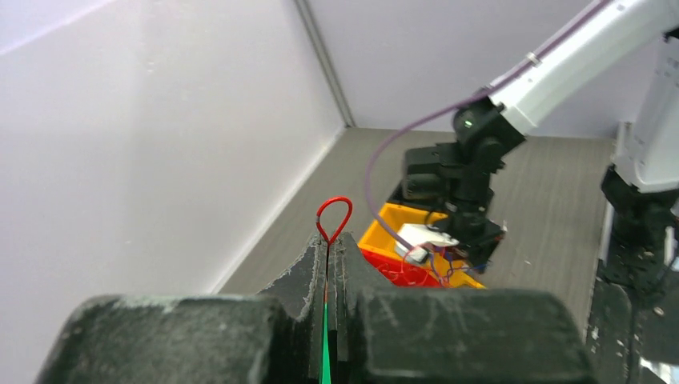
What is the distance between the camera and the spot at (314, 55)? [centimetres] Somewhere near 102.3 cm.
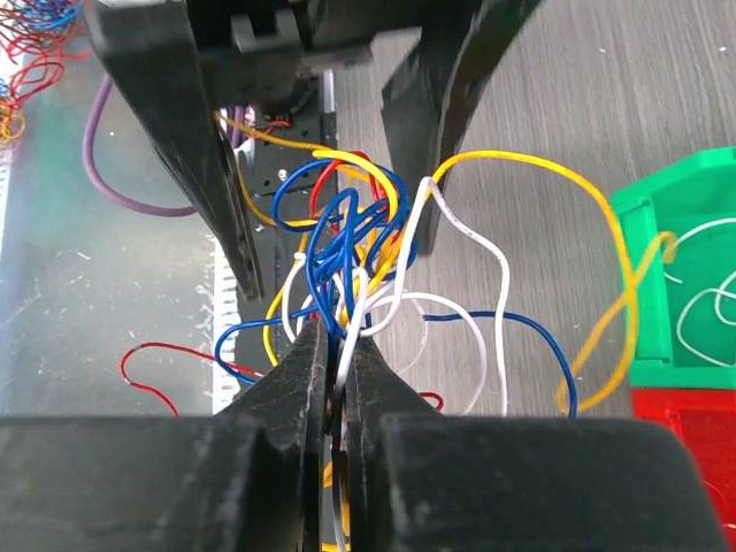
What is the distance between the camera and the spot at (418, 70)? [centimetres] Somewhere near 17.7 cm.
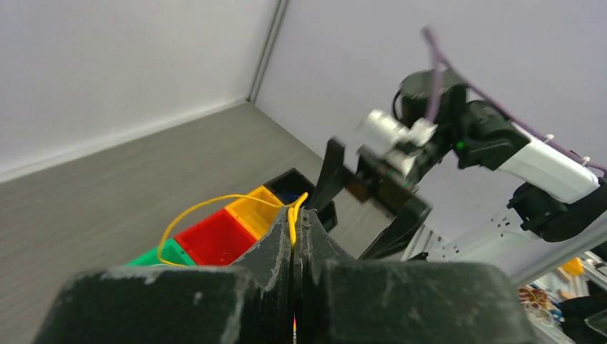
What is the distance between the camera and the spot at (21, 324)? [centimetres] Somewhere near 45.1 cm.
